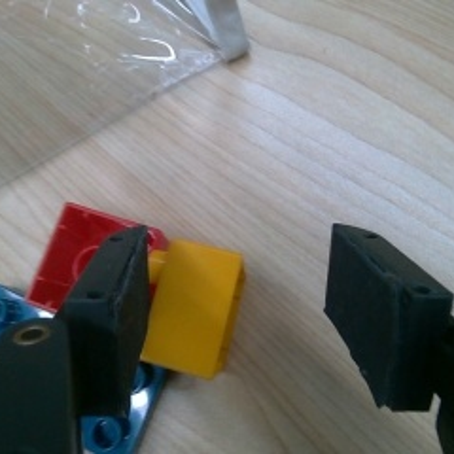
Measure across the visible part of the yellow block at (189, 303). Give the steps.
Actual size ~ 3.1 cm
Endpoints: (175, 369), (203, 245)
Size in pixels = sqrt((203 - 175)**2 + (369 - 245)**2) = 127 px
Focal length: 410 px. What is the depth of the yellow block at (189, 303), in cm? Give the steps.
Distance = focal length * actual size / size in pixels = 410 * 3.1 / 127 = 10.0 cm
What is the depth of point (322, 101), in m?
0.146
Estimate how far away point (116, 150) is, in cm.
15.1
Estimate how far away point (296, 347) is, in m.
0.125
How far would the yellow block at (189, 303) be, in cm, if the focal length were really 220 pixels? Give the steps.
Distance = focal length * actual size / size in pixels = 220 * 3.1 / 127 = 5.4 cm
